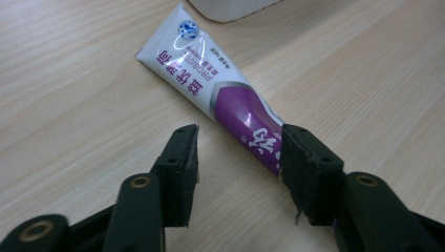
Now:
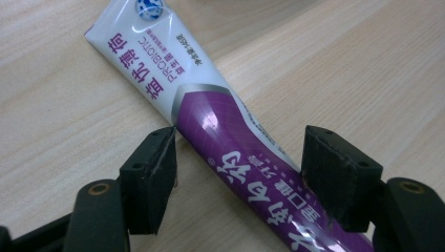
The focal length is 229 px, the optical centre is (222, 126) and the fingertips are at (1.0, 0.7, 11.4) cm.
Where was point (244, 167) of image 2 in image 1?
[271, 139]
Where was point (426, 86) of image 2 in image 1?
[417, 85]
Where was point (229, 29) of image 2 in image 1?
[246, 48]
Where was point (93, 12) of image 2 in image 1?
[141, 39]
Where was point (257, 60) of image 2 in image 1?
[270, 70]
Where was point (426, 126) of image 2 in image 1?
[423, 118]
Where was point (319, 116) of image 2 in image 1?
[327, 111]
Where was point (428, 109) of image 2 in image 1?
[422, 104]
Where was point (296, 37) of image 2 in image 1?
[300, 51]
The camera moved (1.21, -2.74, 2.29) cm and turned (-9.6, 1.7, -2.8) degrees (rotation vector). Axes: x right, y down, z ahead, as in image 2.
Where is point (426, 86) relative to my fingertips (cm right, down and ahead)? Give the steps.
Same point in image 1: (417, 85)
Lens distortion: small
With the camera's turn undone = (417, 85) rotated by (9.6, -1.7, 2.8) degrees = (416, 55)
Parallax in y = 55 - 86 = -31 px
Pixels from centre = 55 - 126 = -71 px
Depth = (focal length * move down - pixels from centre * move ahead) / parallax = (229 * (-2.74) - (-71) * 2.29) / (-31) = (-627.46 - (-162.59)) / (-31) = -464.87 / (-31) = 15.0 cm
Right of the camera = (x - centre x) * depth / focal length = (426 - 222) * 15.0 / 229 = 13.4 cm
Down from the camera = (y - centre y) * depth / focal length = (86 - 126) * 15.0 / 229 = -2.6 cm
From the fingertips = (right, down, depth) - fingertips = (13.4, -2.6, 15.0) - (1.0, 0.7, 11.4) = (12.4, -3.3, 3.6) cm
Between the fingers? no
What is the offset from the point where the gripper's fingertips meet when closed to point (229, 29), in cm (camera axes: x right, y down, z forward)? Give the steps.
Same point in image 1: (246, 48)
Lens distortion: small
With the camera's turn undone = (246, 48) rotated by (9.6, -1.7, 2.8) degrees = (246, 4)
Parallax in y = 4 - 29 = -25 px
Pixels from centre = 4 - 126 = -122 px
Depth = (focal length * move down - pixels from centre * move ahead) / parallax = (229 * (-2.74) - (-122) * 2.29) / (-25) = (-627.46 - (-279.38)) / (-25) = -348.08 / (-25) = 13.9 cm
Right of the camera = (x - centre x) * depth / focal length = (229 - 222) * 13.9 / 229 = 0.4 cm
Down from the camera = (y - centre y) * depth / focal length = (29 - 126) * 13.9 / 229 = -5.9 cm
From the fingertips = (right, down, depth) - fingertips = (0.4, -5.9, 13.9) - (1.0, 0.7, 11.4) = (-0.6, -6.6, 2.5) cm
Between the fingers? no
